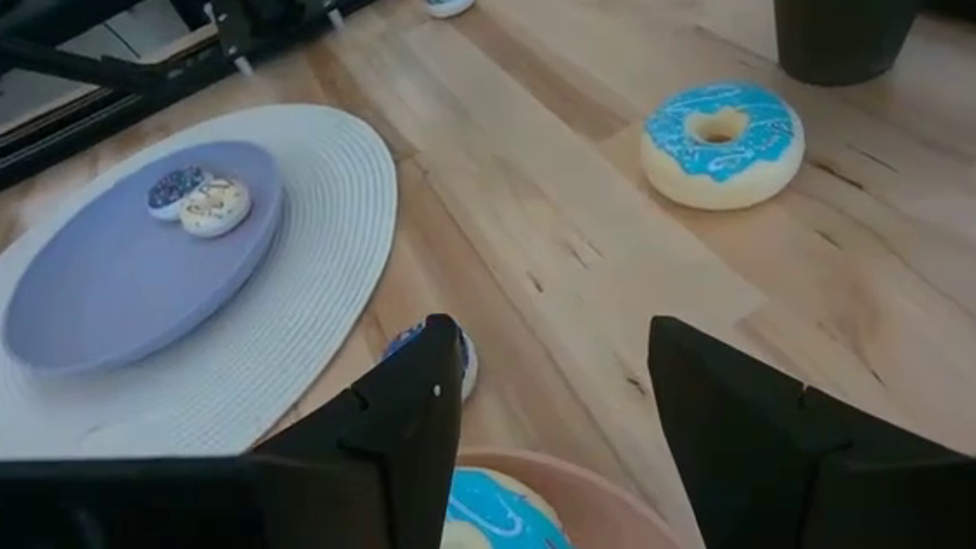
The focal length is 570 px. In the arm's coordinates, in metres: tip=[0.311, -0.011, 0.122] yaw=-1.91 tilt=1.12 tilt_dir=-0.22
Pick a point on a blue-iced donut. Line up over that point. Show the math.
Blue-iced donut: at (502, 513)
Spot straight below the gripper: (619, 517)
Error right in the image: about -0.037 m
Error up in the image: about 0.001 m
Image right, in the arm's axes = (cos(yaw), sin(yaw)) = (cos(-1.91), sin(-1.91)) = (-0.333, -0.943)
Image up, in the arm's axes = (-sin(yaw), cos(yaw)) = (0.943, -0.333)
Move = error right * image right + error up * image up = -0.037 * (-0.333, -0.943) + 0.001 * (0.943, -0.333) = (0.013, 0.035) m
New position = tip + move = (0.311, -0.011) + (0.013, 0.035) = (0.324, 0.024) m
Length of the move = sqrt(0.013^2 + 0.035^2) = 0.037 m
Lined up to begin with (within 0.02 m)? 0.037 >= 0.02, so no
